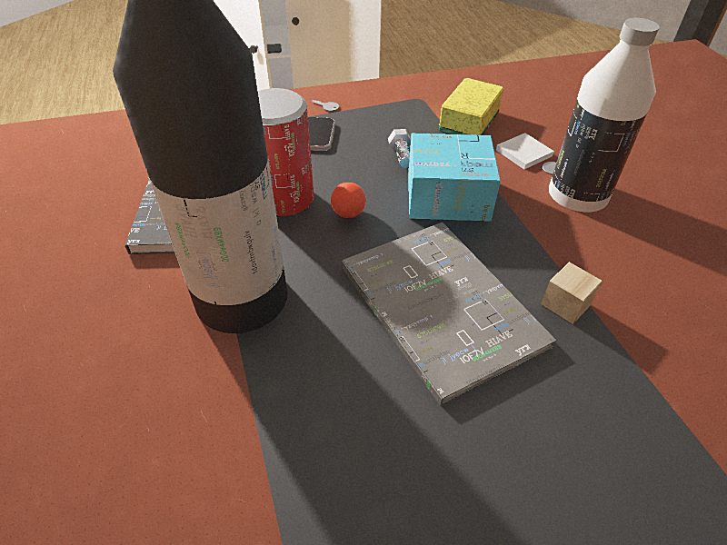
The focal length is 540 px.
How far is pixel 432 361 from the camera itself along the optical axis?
0.456m

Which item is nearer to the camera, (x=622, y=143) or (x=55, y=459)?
(x=55, y=459)

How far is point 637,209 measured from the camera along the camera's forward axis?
0.612 metres

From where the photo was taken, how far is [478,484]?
39.6cm

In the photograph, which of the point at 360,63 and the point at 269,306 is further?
the point at 360,63

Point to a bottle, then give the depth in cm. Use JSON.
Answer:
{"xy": [606, 121], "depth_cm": 52.8}

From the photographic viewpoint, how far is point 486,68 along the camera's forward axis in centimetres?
84.3

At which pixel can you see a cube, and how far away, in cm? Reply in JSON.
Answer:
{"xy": [571, 292], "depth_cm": 47.9}

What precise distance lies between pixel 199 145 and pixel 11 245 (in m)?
0.349

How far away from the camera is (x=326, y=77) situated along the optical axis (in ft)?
7.125

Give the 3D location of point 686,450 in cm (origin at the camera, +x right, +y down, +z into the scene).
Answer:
(24.8, 13.7, 41.4)

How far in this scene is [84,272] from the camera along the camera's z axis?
1.775 feet

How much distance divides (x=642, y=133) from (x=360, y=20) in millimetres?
1566

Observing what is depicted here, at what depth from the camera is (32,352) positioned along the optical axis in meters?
0.474

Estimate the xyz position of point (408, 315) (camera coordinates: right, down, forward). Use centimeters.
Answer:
(4.1, 3.9, 49.0)

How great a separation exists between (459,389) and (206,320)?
23.0 cm

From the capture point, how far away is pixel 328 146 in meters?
0.682

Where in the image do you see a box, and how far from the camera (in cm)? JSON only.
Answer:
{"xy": [453, 177], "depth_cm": 55.7}

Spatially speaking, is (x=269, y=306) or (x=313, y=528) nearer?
(x=313, y=528)

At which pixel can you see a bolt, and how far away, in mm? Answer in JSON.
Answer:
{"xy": [401, 145], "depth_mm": 660}

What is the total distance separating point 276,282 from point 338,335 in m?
0.073
